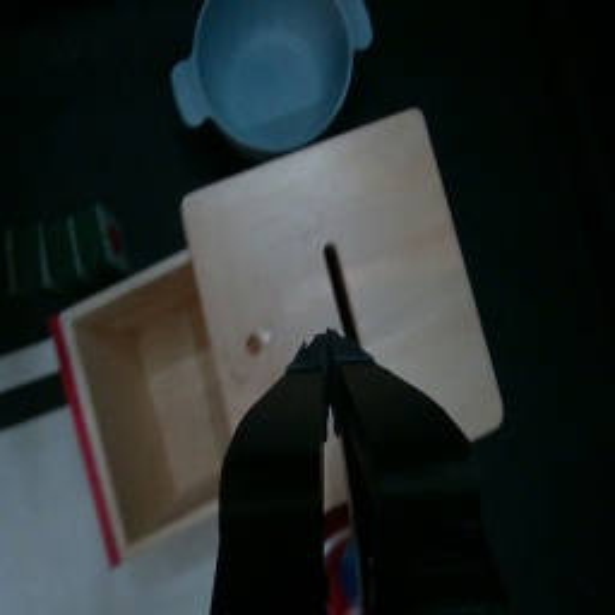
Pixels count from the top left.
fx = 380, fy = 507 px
1. How far is the spot at pixel <169, 371> from where the picture was taken?
Approx. 32.1 cm.
2. More than 20 cm between the camera and the spot at pixel <284, 97>?
Yes.
3. I want to know how far the spot at pixel <414, 347> is from the camera.
Approx. 21.8 cm.
4. What's the z-distance of the spot at pixel <323, 87> from the camera?
Approx. 36.4 cm.
